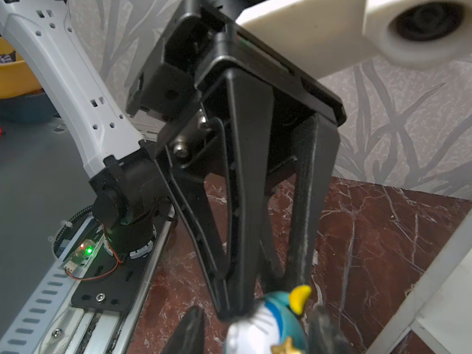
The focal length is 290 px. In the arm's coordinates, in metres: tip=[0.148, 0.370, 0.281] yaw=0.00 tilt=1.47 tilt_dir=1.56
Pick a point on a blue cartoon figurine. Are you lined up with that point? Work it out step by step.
Blue cartoon figurine: pixel (264, 348)
Spot straight below the gripper: (249, 318)
Error right in the image ≈ 0.005 m
Error up in the image ≈ -0.008 m
Image right, in the arm's axes = (cos(yaw), sin(yaw)) = (cos(0.00), sin(0.00)) = (1.000, 0.000)
Image up, in the arm's axes = (-sin(yaw), cos(yaw)) = (0.000, 1.000)
Move = error right × image right + error up × image up = 0.005 × (1.000, 0.000) + (-0.008) × (0.000, 1.000) = (0.005, -0.008) m
Goal = tip + move = (0.148, 0.370) + (0.005, -0.008) = (0.153, 0.362) m
Length of the move = √(0.005² + (-0.008)²) = 0.009 m
Lined up (within 0.02 m)? 0.009 < 0.02, so yes
